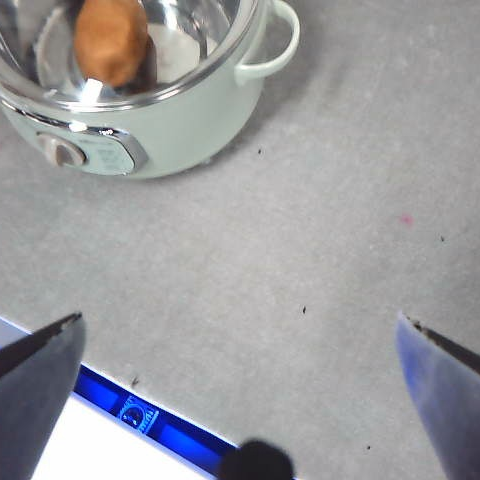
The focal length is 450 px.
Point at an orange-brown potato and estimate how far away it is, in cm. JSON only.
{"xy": [112, 35], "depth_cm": 37.1}
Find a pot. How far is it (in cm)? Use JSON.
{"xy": [160, 125], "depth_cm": 35.1}
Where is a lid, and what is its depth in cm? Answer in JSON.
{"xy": [20, 39], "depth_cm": 39.8}
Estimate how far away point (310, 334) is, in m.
0.409
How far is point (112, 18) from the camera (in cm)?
37.3
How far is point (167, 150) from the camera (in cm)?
38.7
